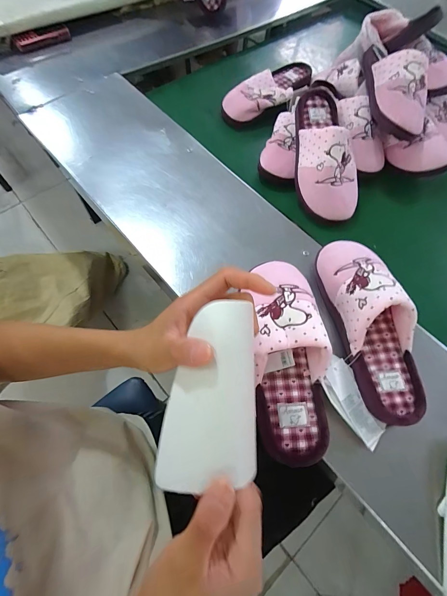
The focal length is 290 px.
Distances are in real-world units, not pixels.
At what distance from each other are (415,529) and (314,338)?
229 millimetres

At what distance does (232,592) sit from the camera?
7.87 inches

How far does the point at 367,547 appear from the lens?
2.810ft

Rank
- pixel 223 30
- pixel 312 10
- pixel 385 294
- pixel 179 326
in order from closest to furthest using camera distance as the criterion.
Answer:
pixel 179 326 < pixel 385 294 < pixel 223 30 < pixel 312 10

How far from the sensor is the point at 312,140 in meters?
0.49

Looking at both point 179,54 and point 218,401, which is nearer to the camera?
point 218,401

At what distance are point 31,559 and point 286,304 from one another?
0.36 m

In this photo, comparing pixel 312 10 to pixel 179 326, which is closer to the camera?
pixel 179 326

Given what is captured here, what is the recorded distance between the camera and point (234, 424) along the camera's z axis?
8.70 inches

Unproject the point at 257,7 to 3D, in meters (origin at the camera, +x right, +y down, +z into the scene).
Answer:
(0.111, -0.937, 0.923)

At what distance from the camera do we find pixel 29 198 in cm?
139.1

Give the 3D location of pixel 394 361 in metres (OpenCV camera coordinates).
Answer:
(0.218, 0.081, 0.365)

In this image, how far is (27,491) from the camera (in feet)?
0.97

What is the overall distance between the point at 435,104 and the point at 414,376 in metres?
0.56

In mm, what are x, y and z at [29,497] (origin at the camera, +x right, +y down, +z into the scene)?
(-201, 206, 296)

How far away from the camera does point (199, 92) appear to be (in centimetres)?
69.4

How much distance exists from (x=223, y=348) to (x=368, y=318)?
0.21 metres

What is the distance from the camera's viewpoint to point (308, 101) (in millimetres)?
539

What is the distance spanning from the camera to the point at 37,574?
0.881 ft

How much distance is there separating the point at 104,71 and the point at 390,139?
25.00 inches

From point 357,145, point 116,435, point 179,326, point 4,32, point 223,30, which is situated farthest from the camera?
point 223,30

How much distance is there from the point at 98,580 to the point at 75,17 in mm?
1101
